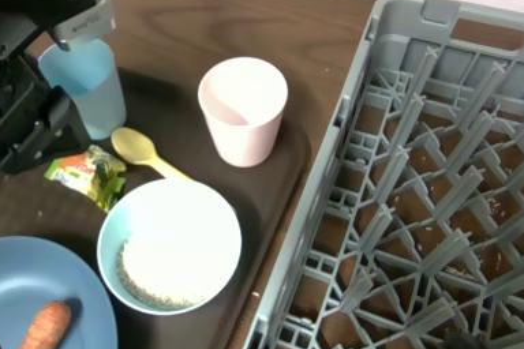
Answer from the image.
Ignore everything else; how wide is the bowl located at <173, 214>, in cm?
12 centimetres.
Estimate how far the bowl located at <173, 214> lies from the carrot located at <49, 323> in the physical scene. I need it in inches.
6 inches.
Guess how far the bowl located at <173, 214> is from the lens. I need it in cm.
41 centimetres.
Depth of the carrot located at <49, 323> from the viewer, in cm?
37 centimetres.
